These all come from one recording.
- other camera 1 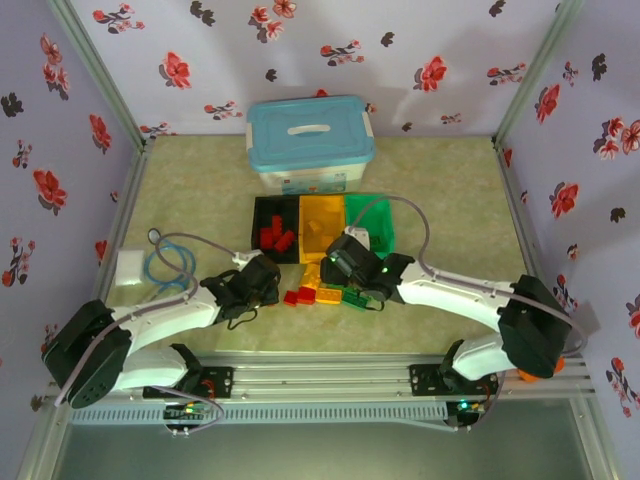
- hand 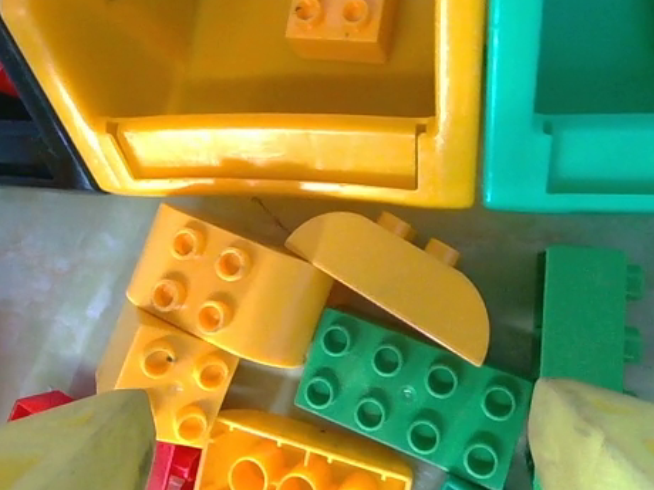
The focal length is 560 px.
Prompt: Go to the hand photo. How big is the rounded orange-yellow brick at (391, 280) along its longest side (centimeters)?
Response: 5.6

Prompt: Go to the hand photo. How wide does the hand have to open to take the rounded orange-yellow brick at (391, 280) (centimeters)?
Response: 1.9

